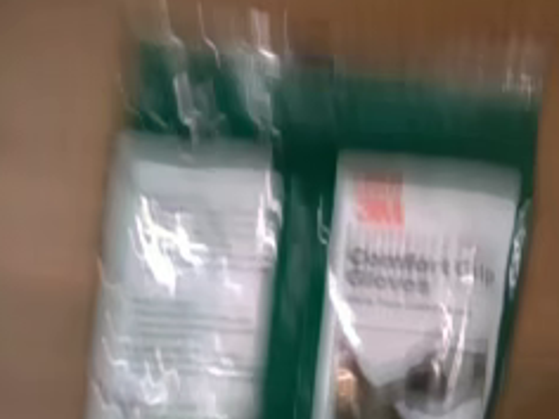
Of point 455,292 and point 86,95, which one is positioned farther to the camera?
point 86,95

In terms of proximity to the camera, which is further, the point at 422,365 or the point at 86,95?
the point at 86,95

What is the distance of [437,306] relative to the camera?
0.248 metres

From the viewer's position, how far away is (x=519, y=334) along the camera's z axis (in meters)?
0.260

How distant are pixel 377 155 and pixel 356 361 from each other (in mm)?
68

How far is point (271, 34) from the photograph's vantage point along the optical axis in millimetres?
267

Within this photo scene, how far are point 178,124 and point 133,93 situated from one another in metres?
0.020

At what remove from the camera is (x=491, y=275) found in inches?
9.91

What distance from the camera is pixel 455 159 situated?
25.4 cm

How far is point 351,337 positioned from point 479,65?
0.340 ft

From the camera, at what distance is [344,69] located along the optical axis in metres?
0.264

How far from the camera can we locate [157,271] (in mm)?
259

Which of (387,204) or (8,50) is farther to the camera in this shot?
(8,50)

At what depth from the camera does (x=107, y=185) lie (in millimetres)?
268

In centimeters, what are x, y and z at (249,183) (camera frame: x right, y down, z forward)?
(-0.9, -0.9, 25.5)

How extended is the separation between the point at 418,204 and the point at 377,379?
58 millimetres

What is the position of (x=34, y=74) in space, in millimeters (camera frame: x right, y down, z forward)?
(-84, -47, 271)

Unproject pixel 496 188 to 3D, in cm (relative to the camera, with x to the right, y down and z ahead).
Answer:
(7.3, -0.7, 25.4)

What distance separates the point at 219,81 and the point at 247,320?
82mm

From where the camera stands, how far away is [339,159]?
25.5 centimetres

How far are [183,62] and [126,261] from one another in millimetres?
71
